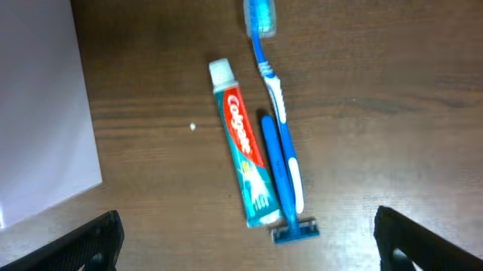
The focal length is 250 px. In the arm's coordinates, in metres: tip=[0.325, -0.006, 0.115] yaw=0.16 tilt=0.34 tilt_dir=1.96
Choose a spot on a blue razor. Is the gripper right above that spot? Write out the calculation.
Blue razor: pixel (283, 196)
Spot straight below the gripper: (250, 163)
Gap right in the image ≈ 0.029 m
Gap up in the image ≈ -0.030 m
Image right, in the arm's axes = (cos(yaw), sin(yaw)) = (cos(0.16), sin(0.16)) = (0.987, 0.159)
Image up, in the arm's axes = (-sin(yaw), cos(yaw)) = (-0.159, 0.987)
Move = gap right · image right + gap up · image up = 0.029 · (0.987, 0.159) + (-0.030) · (-0.159, 0.987) = (0.033, -0.025) m
Goal = tip + move = (0.325, -0.006) + (0.033, -0.025) = (0.358, -0.031) m
Distance to move = √(0.033² + (-0.025)²) = 0.041 m
Lined up (within 0.02 m)? 0.041 ≥ 0.02, so no
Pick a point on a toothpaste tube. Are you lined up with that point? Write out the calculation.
Toothpaste tube: pixel (241, 151)
Spot straight below the gripper: (250, 163)
Gap right in the image ≈ -0.007 m
Gap up in the image ≈ 0.009 m
Image right, in the arm's axes = (cos(yaw), sin(yaw)) = (cos(0.16), sin(0.16)) = (0.987, 0.159)
Image up, in the arm's axes = (-sin(yaw), cos(yaw)) = (-0.159, 0.987)
Move = gap right · image right + gap up · image up = -0.007 · (0.987, 0.159) + 0.009 · (-0.159, 0.987) = (-0.008, 0.008) m
Goal = tip + move = (0.325, -0.006) + (-0.008, 0.008) = (0.317, 0.002) m
Distance to move = √((-0.008)² + 0.008²) = 0.011 m
Lined up (within 0.02 m)? 0.011 < 0.02, so yes
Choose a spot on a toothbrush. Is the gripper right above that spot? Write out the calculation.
Toothbrush: pixel (275, 98)
Spot straight below the gripper: (250, 163)
Gap right in the image ≈ 0.020 m
Gap up in the image ≈ 0.053 m
Image right, in the arm's axes = (cos(yaw), sin(yaw)) = (cos(0.16), sin(0.16)) = (0.987, 0.159)
Image up, in the arm's axes = (-sin(yaw), cos(yaw)) = (-0.159, 0.987)
Move = gap right · image right + gap up · image up = 0.020 · (0.987, 0.159) + 0.053 · (-0.159, 0.987) = (0.011, 0.055) m
Goal = tip + move = (0.325, -0.006) + (0.011, 0.055) = (0.336, 0.049) m
Distance to move = √(0.011² + 0.055²) = 0.056 m
Lined up (within 0.02 m)? 0.056 ≥ 0.02, so no
